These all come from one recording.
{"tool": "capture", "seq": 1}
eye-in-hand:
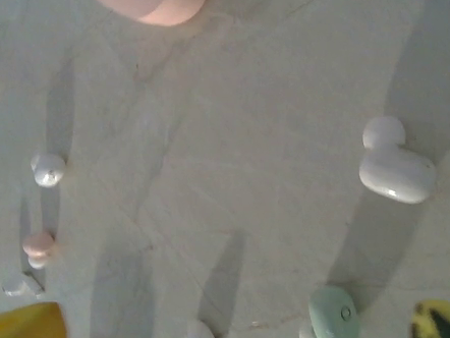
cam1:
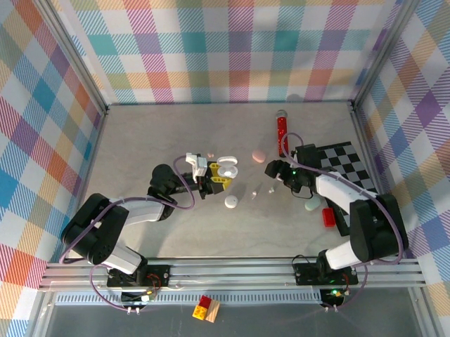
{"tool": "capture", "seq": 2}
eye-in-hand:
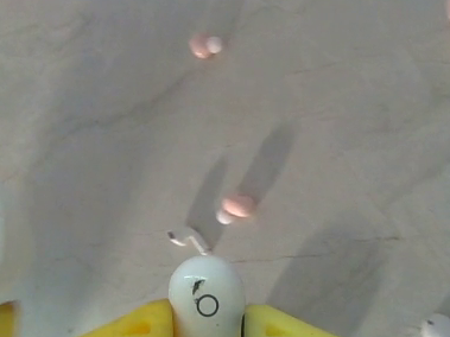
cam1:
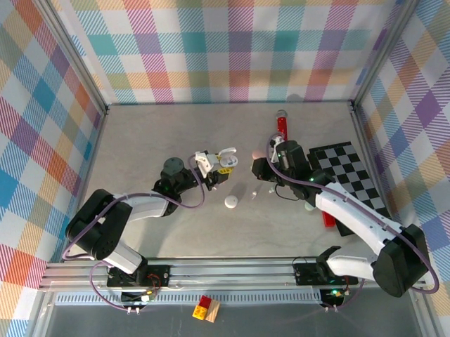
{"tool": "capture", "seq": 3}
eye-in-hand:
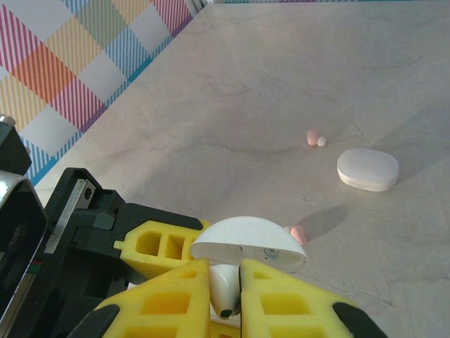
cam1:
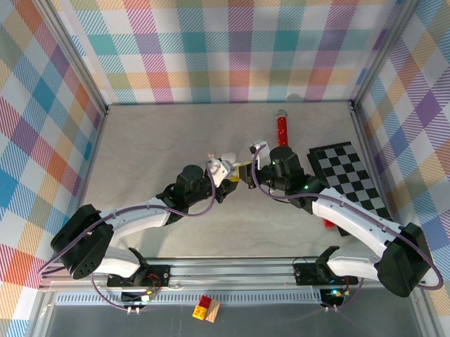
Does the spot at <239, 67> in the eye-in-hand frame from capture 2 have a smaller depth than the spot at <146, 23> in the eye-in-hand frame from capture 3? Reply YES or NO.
YES

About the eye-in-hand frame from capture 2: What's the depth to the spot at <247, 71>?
0.336 meters

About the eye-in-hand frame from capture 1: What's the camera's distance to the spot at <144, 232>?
0.203 meters

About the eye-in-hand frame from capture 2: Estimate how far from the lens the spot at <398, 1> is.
0.285 meters

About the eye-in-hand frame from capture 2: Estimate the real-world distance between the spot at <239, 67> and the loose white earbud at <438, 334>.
0.210 meters

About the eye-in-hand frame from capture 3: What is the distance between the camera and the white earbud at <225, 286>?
0.080 meters

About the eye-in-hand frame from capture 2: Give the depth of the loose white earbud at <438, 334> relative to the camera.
0.233 meters

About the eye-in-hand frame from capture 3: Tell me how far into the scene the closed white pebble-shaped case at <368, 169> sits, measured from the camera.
0.290 meters

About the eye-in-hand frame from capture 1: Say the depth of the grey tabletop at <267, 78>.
0.150 meters

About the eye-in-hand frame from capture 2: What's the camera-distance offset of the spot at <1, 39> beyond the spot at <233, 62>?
0.210 meters

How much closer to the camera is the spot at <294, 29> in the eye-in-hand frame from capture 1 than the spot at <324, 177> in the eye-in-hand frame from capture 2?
0.146 meters

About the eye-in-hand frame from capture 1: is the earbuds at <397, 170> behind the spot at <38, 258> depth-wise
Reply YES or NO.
NO

